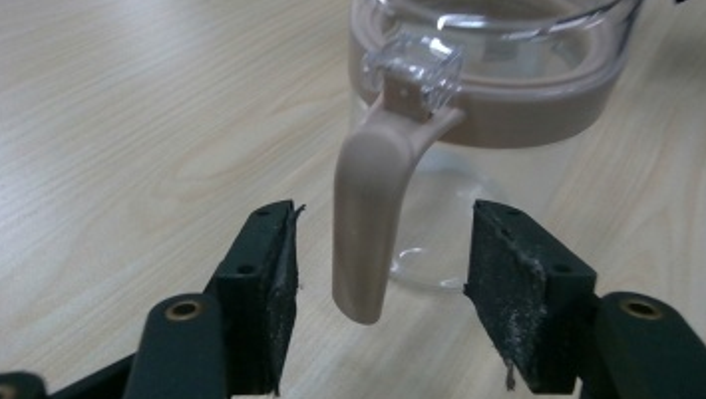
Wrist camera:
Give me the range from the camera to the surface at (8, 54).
About 297 millimetres.
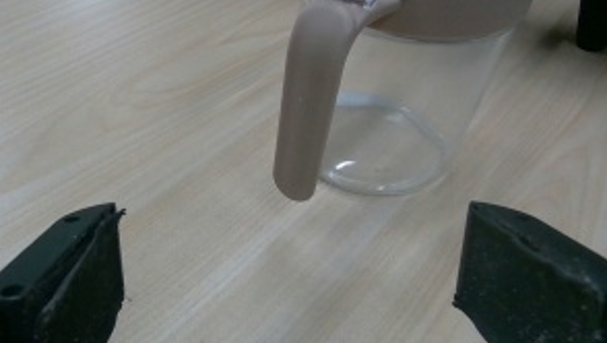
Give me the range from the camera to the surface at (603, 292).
About 68 millimetres.
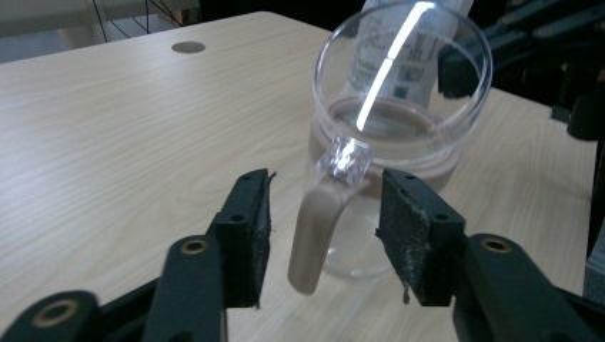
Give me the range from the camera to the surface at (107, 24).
About 1442 millimetres.
